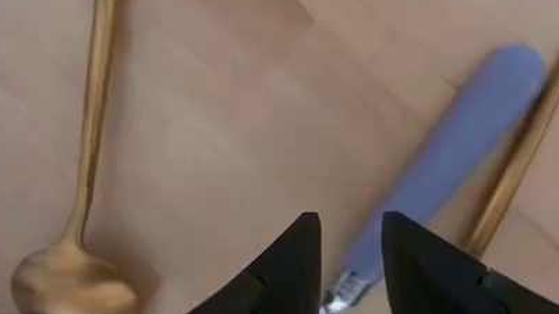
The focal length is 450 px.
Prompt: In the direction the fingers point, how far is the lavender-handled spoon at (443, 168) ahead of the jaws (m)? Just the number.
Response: 0.029

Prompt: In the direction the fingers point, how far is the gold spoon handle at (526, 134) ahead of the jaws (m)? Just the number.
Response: 0.036

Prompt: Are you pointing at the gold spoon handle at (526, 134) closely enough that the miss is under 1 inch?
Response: No

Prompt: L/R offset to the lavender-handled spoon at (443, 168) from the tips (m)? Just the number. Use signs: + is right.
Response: 0.028

